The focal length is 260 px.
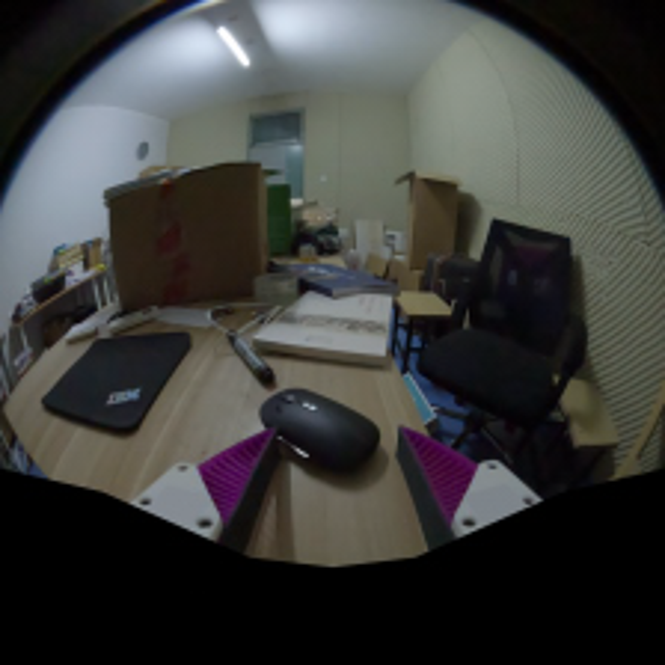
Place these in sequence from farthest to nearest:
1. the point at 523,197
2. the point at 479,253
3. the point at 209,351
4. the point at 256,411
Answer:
the point at 479,253, the point at 523,197, the point at 209,351, the point at 256,411

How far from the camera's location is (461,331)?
1021mm

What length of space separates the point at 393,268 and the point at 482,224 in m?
0.992

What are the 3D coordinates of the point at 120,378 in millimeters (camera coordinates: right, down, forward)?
(-289, 63, 257)

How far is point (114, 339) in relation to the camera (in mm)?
355

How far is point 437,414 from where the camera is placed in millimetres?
1119

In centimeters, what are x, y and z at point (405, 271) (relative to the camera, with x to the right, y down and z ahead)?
(62.0, -51.8, 213.2)

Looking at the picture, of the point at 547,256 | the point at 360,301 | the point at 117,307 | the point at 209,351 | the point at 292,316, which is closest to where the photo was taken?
the point at 209,351

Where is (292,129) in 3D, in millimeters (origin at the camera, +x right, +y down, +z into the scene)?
(-598, -2997, 2918)

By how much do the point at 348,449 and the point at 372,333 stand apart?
0.206m

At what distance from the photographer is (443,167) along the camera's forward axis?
2057 mm

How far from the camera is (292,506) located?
147 mm

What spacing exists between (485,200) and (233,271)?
1.847 meters

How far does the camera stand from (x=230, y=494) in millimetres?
83

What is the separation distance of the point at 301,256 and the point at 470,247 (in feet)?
5.060

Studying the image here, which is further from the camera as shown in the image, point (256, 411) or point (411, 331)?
point (411, 331)

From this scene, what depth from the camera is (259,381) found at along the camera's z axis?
28.1 cm

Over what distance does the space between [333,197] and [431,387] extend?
2.989 meters

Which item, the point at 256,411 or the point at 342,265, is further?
the point at 342,265

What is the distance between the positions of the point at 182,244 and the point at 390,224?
3499 millimetres

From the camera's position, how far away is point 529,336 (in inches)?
33.65

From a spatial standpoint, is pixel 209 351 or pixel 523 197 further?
pixel 523 197

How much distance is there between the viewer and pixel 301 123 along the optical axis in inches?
112.94
